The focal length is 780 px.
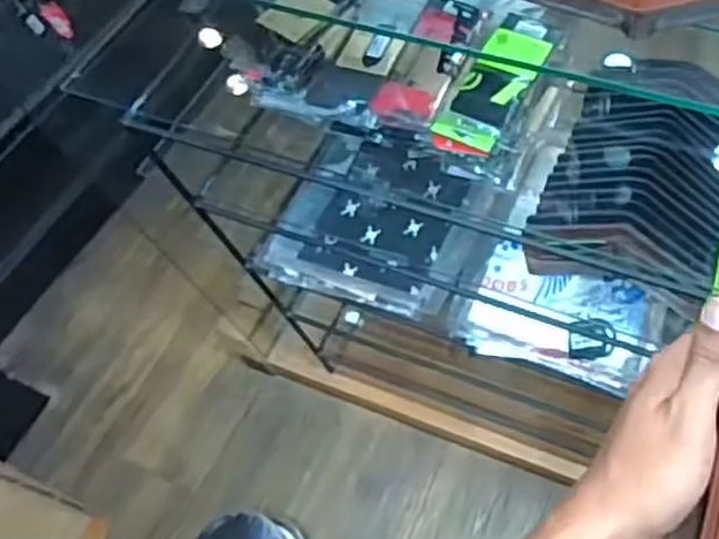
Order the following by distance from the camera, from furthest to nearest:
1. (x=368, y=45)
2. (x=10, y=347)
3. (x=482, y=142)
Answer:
(x=10, y=347) → (x=368, y=45) → (x=482, y=142)

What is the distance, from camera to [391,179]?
1150 mm

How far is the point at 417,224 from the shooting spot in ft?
3.66

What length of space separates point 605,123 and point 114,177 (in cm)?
130.8

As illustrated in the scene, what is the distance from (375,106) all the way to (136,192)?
3.568 feet

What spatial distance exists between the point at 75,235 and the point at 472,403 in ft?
3.16

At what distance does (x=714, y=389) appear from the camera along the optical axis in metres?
0.35

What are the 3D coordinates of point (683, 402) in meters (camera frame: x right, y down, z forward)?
(0.155, 0.064, 0.356)

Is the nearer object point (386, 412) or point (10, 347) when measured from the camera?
point (386, 412)

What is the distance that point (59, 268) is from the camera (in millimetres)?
1891

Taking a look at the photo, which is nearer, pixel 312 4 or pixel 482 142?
pixel 482 142

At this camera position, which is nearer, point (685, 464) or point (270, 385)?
point (685, 464)

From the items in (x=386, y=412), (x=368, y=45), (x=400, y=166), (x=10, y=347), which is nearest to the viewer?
(x=368, y=45)

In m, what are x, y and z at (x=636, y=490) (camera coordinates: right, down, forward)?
(0.131, 0.104, 0.361)

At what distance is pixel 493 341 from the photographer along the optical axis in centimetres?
101.4

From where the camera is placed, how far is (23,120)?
1.67 metres

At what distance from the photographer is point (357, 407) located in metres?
1.58

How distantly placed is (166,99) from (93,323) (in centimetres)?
90.9

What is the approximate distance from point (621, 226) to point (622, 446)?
0.50m

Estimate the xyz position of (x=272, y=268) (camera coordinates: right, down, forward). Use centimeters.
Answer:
(-11.2, -0.7, 119.1)

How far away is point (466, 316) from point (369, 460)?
0.61 meters

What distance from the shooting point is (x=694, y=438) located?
1.153 ft

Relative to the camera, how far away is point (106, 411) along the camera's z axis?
70.24 inches
